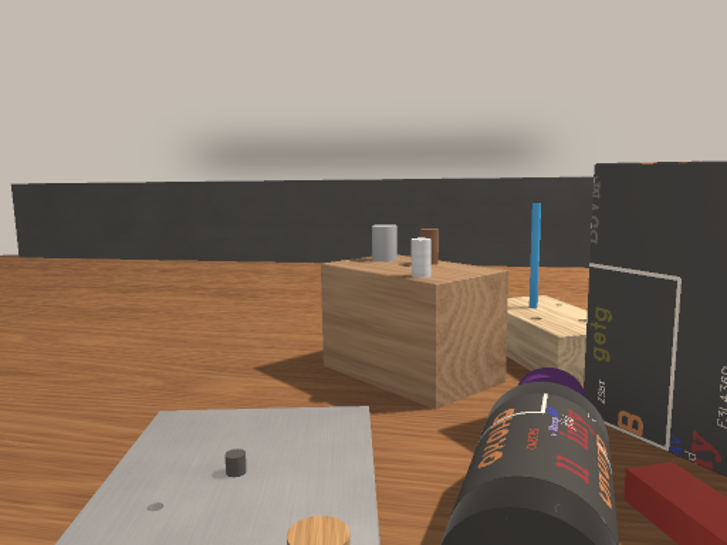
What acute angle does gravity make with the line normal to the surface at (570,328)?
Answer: 1°
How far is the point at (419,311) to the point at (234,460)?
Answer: 0.125 meters
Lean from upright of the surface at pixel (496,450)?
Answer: 59°
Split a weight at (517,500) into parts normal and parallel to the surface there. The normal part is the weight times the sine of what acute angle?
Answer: 83°
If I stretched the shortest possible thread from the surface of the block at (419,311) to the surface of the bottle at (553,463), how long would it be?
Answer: 0.050 meters
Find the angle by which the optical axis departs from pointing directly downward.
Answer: 80°
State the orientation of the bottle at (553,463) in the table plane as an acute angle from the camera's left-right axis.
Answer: 70°
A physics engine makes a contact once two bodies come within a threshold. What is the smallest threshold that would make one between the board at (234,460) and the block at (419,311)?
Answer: 0.036 meters
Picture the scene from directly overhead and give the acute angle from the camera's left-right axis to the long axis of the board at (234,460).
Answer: 89°
